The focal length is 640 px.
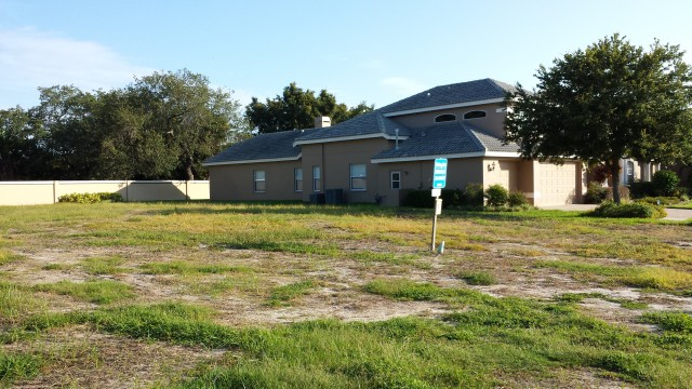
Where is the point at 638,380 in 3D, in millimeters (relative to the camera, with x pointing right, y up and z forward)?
(2430, -1550, 5277)

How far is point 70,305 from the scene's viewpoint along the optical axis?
8.08 meters

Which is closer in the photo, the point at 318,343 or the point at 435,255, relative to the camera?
the point at 318,343

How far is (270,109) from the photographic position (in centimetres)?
6431

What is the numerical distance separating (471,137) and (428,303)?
22624mm

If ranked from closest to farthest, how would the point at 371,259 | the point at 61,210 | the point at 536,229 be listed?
1. the point at 371,259
2. the point at 536,229
3. the point at 61,210

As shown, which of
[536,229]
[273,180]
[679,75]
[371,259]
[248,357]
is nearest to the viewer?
[248,357]

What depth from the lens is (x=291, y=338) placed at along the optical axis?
6.20m

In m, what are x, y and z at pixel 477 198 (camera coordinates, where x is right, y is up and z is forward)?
(5.87, -0.17, 28.39)

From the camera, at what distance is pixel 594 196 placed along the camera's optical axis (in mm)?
34844

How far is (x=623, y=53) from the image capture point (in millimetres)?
23906

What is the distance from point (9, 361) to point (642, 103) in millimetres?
22145

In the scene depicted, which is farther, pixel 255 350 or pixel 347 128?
pixel 347 128

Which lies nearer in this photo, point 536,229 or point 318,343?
point 318,343

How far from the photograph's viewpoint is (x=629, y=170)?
41.2 metres

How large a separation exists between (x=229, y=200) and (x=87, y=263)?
104ft

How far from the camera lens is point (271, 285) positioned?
959 centimetres

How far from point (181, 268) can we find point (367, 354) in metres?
6.24

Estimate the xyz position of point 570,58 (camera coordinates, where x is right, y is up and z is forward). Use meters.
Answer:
(8.71, 5.27, 24.66)

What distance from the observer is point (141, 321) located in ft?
22.8

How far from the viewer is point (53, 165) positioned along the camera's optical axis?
5747 centimetres

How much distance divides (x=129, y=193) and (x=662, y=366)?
153 feet

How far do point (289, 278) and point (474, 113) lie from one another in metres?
24.5
